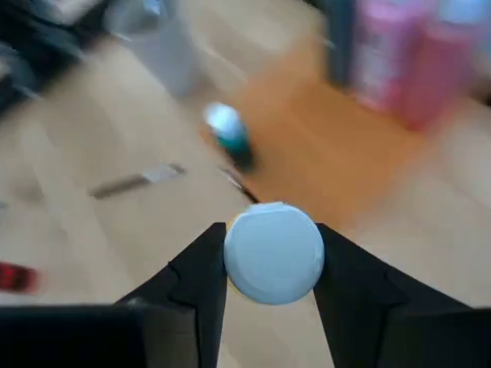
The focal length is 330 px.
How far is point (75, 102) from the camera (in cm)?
54.1
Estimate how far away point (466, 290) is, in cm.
30.3
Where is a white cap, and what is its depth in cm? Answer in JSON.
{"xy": [274, 240], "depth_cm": 8.7}
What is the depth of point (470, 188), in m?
0.336
